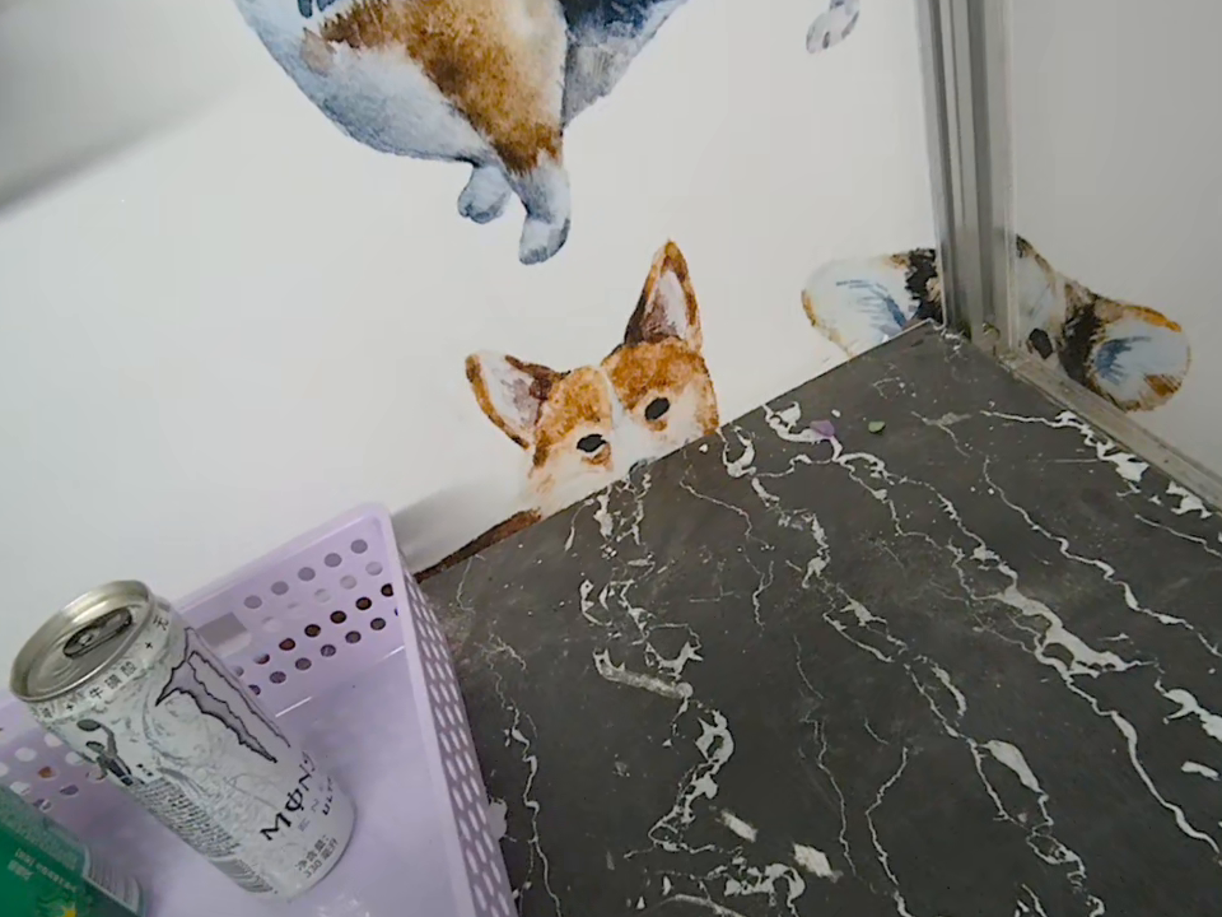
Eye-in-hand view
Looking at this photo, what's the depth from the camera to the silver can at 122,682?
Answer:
around 30.6cm
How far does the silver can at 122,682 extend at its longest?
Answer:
around 14.9cm
